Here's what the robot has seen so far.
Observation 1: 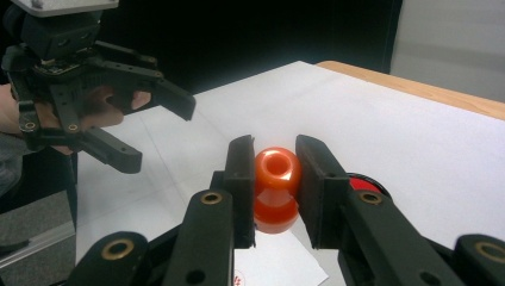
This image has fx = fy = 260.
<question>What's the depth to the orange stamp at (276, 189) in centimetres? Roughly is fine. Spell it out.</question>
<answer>nine centimetres</answer>
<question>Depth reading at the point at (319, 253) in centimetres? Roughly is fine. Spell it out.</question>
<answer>twenty-one centimetres</answer>
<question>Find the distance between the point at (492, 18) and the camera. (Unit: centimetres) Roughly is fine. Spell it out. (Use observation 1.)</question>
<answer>one hundred twenty-three centimetres</answer>
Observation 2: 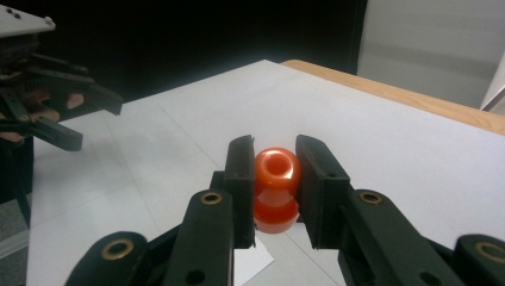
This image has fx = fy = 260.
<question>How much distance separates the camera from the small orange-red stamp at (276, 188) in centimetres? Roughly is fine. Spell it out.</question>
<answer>nine centimetres</answer>
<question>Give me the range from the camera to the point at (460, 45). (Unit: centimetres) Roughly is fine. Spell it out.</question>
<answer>one hundred thirty-four centimetres</answer>
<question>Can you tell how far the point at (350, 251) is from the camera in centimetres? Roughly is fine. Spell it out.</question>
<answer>seven centimetres</answer>
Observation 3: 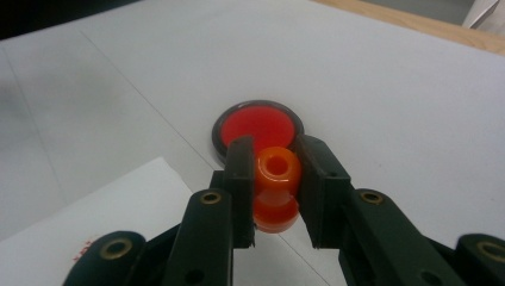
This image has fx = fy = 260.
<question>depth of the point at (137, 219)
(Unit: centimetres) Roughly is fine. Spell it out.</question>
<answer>sixteen centimetres</answer>
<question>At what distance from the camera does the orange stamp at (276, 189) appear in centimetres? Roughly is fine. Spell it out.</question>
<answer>nine centimetres</answer>
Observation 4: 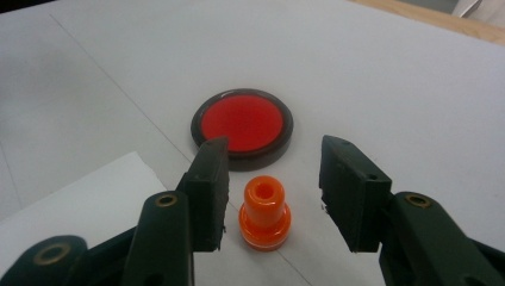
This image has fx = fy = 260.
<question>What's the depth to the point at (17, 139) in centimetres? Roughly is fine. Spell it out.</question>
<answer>nineteen centimetres</answer>
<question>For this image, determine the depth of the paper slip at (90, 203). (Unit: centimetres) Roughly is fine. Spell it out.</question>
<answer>fifteen centimetres</answer>
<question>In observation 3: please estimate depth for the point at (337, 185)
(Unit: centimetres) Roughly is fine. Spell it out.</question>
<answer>seven centimetres</answer>
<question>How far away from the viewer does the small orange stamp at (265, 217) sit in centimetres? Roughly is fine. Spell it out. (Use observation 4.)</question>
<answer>eleven centimetres</answer>
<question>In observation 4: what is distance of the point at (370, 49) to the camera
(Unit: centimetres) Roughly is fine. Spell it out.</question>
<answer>twenty-five centimetres</answer>
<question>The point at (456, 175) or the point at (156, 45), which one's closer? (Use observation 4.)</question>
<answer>the point at (456, 175)</answer>
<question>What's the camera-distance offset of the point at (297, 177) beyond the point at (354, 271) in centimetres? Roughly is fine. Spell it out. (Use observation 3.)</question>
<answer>three centimetres</answer>
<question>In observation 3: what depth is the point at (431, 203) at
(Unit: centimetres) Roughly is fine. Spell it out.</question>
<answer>fifteen centimetres</answer>
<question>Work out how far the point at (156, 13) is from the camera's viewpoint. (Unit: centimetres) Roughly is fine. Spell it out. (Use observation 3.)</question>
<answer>forty centimetres</answer>
